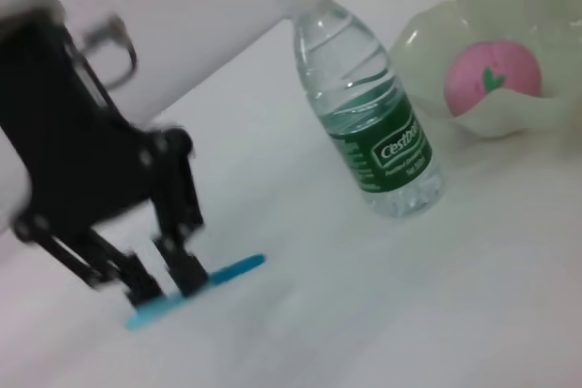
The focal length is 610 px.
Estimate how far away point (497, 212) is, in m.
0.395
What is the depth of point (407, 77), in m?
0.502
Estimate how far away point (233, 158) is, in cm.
62.7
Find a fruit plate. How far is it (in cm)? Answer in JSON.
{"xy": [564, 7], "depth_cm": 51.6}
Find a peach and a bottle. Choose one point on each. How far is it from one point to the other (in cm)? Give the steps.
Peach: pixel (493, 72), depth ≈ 42.9 cm
Bottle: pixel (368, 117), depth ≈ 36.5 cm
Offset across the image ≈ 10.1 cm
Depth offset = 42.9 - 36.5 = 6.4 cm
Distance = √(offset across the image² + depth offset²) = √(10.1² + 6.4²) = 12.0 cm
